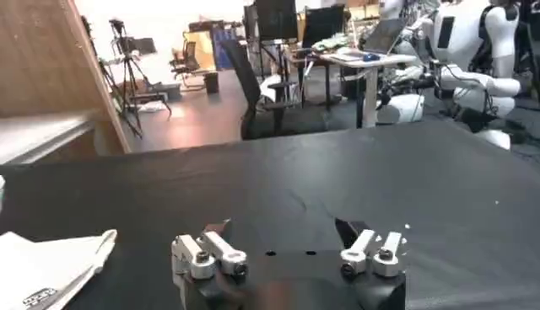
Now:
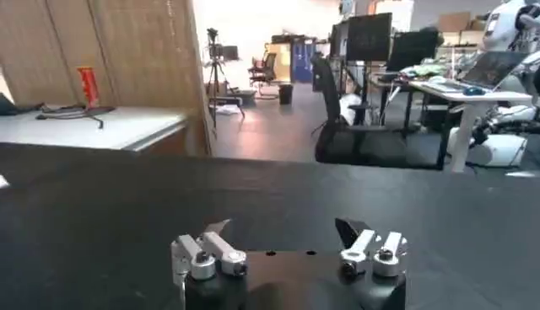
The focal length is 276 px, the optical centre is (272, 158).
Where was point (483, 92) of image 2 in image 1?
[378, 57]
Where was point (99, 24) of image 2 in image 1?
out of view
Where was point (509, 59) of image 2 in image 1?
[396, 25]
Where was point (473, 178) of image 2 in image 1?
[358, 131]
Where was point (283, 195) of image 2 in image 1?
[182, 177]
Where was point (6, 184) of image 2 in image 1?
out of view
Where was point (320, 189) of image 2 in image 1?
[219, 165]
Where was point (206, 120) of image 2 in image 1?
[114, 119]
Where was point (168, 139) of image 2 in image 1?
[71, 145]
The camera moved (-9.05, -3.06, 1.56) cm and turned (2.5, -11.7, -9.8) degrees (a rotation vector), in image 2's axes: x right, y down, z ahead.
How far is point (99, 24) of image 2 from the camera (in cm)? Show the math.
Same point in image 1: out of view, so can't triangulate
Depth by eye ≈ 143.2 cm
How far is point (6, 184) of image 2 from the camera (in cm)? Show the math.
Same point in image 1: out of view, so can't triangulate
Depth by eye ≈ 60.1 cm
